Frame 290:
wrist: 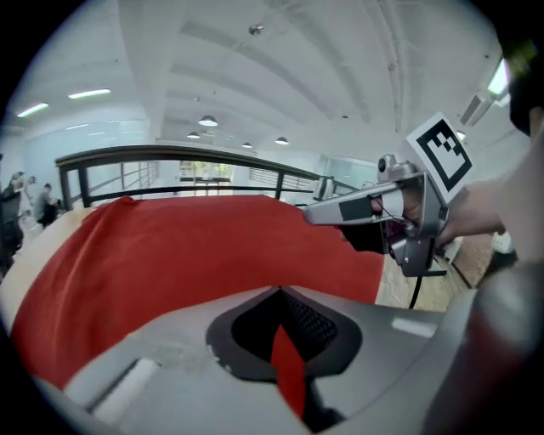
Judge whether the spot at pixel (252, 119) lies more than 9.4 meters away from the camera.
No
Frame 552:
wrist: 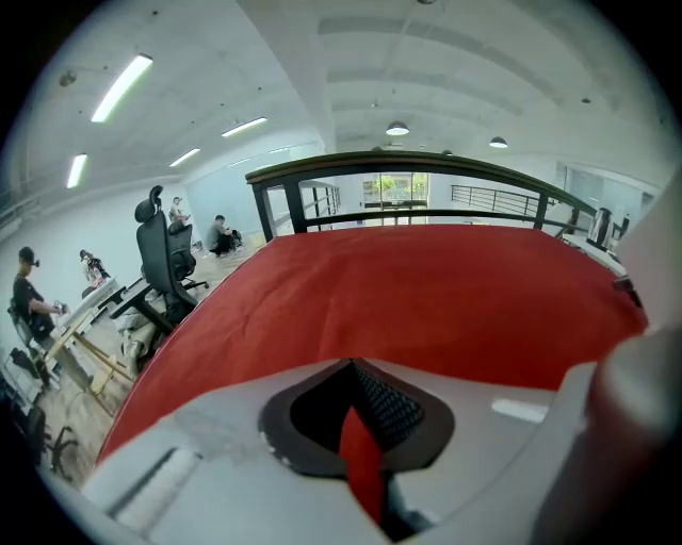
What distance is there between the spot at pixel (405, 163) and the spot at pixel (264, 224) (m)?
About 0.64 meters
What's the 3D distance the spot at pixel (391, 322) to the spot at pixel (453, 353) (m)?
About 0.07 meters
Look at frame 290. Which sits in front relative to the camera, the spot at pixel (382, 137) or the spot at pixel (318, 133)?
The spot at pixel (382, 137)
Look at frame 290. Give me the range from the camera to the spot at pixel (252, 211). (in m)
About 0.55 meters
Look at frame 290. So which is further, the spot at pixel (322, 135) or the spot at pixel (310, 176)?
The spot at pixel (322, 135)
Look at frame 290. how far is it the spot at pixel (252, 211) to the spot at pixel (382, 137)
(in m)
About 5.79 meters
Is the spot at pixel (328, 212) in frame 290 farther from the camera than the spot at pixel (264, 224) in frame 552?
No
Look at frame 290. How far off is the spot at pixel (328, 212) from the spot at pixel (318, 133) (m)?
About 6.39 meters
